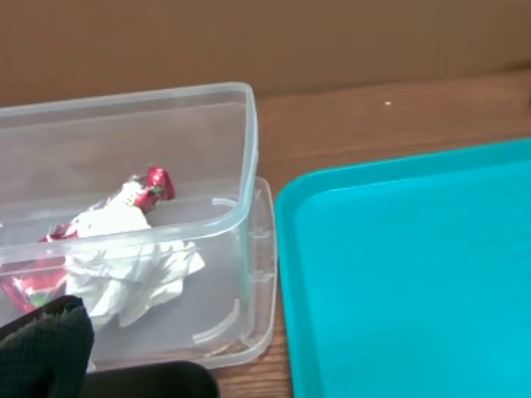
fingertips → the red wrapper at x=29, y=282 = 22 cm
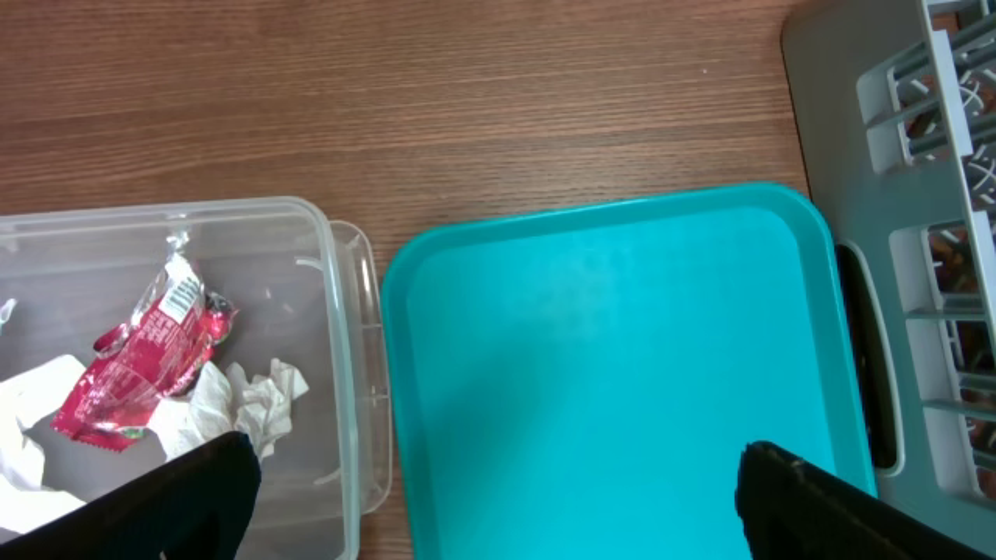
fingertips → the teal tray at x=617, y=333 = 26 cm
